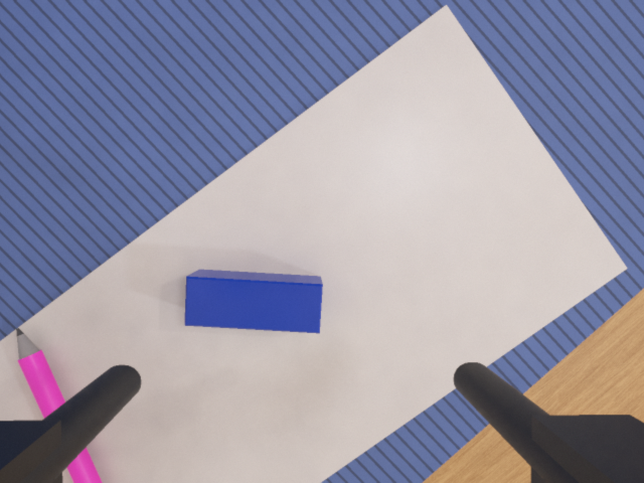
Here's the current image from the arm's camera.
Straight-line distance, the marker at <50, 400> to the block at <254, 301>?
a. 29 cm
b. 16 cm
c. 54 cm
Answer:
b.
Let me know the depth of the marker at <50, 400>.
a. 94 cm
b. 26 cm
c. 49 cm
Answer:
b.
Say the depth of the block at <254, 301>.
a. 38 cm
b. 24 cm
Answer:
b.
